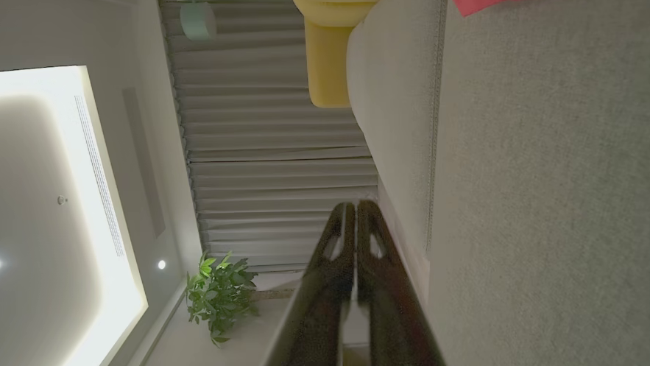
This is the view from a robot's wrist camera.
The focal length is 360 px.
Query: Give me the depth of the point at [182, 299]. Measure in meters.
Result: 4.08 m or so.
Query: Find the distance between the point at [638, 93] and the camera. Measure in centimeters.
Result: Roughly 12 cm from the viewpoint.
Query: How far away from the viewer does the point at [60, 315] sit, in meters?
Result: Somewhere near 2.76 m.
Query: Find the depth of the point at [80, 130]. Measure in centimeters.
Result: Approximately 299 cm.
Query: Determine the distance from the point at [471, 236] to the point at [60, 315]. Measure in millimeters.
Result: I'd say 3354 mm.
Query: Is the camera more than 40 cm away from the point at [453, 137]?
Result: No
